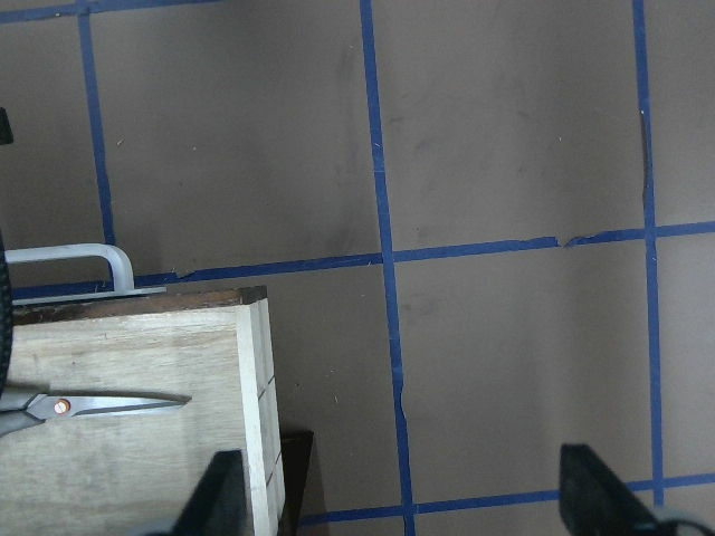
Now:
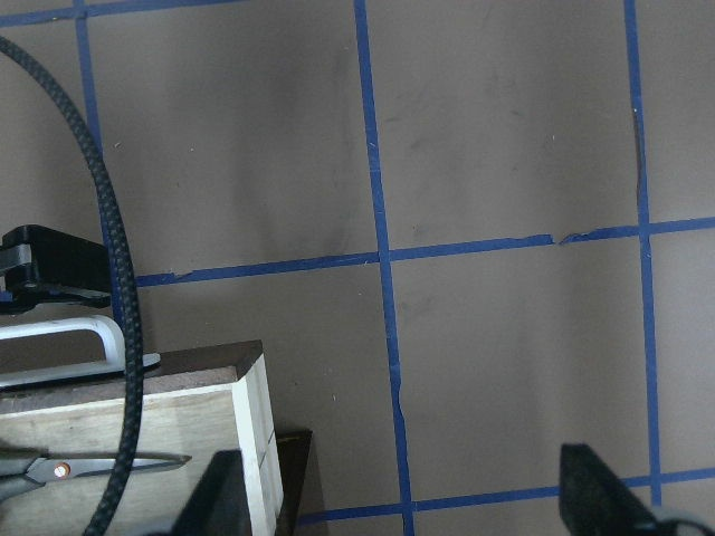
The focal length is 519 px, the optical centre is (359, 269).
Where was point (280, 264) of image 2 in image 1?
[283, 264]
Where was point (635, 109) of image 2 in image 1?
[642, 111]
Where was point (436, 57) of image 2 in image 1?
[442, 56]
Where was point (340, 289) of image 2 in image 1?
[343, 290]
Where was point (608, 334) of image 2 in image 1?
[612, 337]
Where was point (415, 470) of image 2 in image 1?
[416, 472]
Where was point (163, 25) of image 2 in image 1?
[166, 21]
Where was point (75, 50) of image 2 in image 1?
[77, 47]
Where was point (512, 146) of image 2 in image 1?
[518, 148]
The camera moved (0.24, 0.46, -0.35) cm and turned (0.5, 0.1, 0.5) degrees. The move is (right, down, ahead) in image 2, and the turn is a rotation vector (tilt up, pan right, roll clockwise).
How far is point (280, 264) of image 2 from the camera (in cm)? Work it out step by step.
In image 1: (283, 264)
Lens distortion: small
Corrected for the turn = (283, 264) rotated by (-0.5, -0.1, -0.5) degrees = (282, 269)
Parallax in y = 269 - 264 = 5 px, too small to triangulate
Depth: about 47.1 cm
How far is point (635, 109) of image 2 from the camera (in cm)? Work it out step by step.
In image 1: (642, 111)
Lens distortion: small
Corrected for the turn = (642, 111) rotated by (-0.5, -0.1, -0.5) degrees = (639, 114)
Parallax in y = 114 - 109 = 5 px, too small to triangulate
Depth: about 46.3 cm
